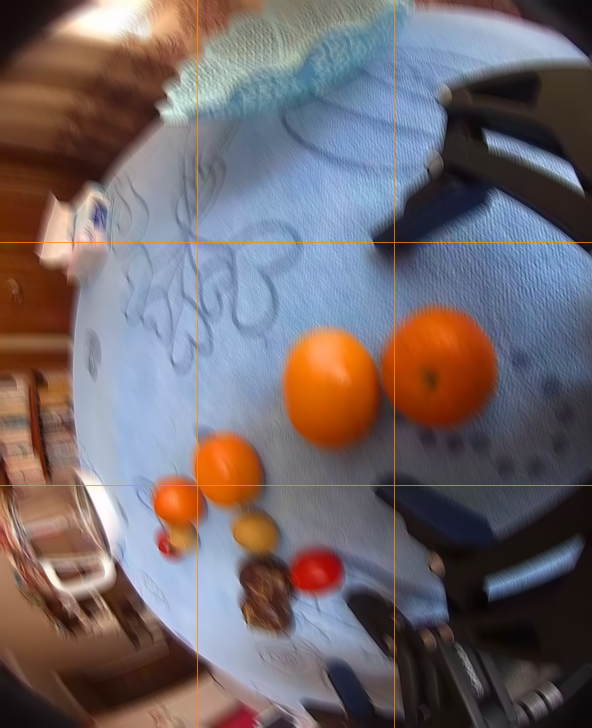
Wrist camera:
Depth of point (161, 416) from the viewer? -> 20.5 cm
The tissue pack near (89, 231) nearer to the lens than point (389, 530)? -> no
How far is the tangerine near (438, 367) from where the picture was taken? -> 7.1 cm
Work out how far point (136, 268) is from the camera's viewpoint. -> 22.8 cm
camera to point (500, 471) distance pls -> 8.0 cm
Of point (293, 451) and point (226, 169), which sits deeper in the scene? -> point (226, 169)
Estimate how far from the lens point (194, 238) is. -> 17.7 cm
